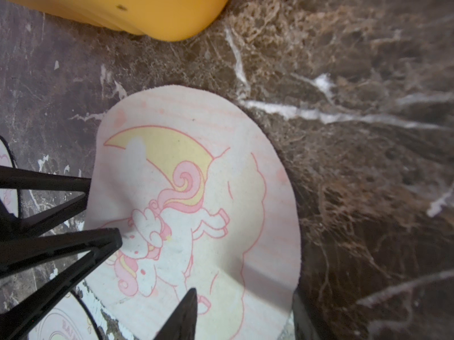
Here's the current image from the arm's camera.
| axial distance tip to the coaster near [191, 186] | 4.2 centimetres |
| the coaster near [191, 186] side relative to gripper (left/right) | Left |
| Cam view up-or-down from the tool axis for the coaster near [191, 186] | Up |
